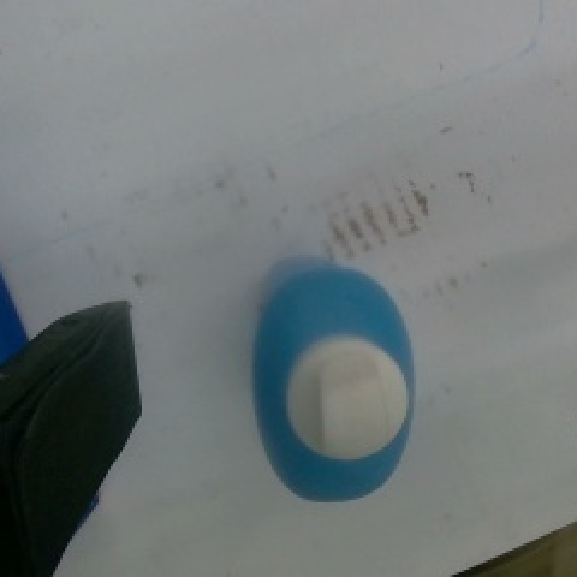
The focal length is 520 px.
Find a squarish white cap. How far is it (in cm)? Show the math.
Pixel: (347, 397)
Edges: (293, 368), (400, 429)
Span in the image = √((400 - 293)² + (429 - 368)²) = 123 px
Physical span ≈ 3.3 cm
Distance from the camera = focal length · physical span / span in the image = 520 · 3.3 / 123 = 14.0 cm
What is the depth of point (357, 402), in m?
0.138
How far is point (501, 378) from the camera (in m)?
0.341
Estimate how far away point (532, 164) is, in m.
0.334
